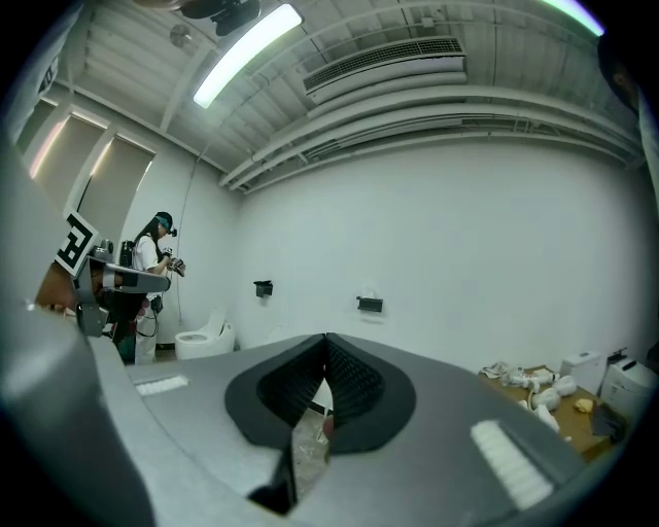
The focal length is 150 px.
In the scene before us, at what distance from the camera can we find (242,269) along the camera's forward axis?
7.070ft

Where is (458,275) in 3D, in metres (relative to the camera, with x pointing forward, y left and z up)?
(0.945, -0.952, -0.115)

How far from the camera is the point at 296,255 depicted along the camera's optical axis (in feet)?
5.573

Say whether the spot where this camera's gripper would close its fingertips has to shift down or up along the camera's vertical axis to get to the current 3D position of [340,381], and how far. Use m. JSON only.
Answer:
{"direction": "down", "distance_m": 0.023}

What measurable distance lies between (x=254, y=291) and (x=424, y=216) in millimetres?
2078

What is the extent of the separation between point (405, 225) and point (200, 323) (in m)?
2.863

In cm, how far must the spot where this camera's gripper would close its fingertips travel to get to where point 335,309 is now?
131.3

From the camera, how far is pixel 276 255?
1.849 metres

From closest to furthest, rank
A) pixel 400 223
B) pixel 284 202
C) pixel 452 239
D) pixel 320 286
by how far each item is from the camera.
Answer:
pixel 452 239
pixel 400 223
pixel 320 286
pixel 284 202

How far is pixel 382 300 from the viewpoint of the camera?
3.909 ft

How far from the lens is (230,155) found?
6.409 feet

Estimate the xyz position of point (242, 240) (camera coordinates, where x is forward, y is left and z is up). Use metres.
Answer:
(2.314, 1.389, 0.312)

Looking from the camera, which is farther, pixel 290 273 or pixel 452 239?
pixel 290 273

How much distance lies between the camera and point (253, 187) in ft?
7.886

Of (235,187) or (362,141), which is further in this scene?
(235,187)

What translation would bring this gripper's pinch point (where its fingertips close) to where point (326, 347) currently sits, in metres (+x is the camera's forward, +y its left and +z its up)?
(-0.009, -0.006, -0.007)

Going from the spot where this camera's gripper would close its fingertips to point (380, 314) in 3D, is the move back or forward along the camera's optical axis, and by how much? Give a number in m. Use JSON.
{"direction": "forward", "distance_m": 1.069}

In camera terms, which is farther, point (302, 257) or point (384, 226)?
point (302, 257)

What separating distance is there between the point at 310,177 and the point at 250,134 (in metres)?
1.052

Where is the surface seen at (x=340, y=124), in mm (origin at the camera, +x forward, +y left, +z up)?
(1389, -127, 1491)

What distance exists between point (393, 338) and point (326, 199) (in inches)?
59.10

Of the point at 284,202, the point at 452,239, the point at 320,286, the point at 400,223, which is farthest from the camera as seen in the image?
the point at 284,202

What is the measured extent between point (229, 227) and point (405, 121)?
9.564 ft

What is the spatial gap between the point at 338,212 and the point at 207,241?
2.042 m

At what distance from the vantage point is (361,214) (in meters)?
1.424

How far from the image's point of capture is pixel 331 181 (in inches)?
66.85

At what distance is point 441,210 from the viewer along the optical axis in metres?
1.079
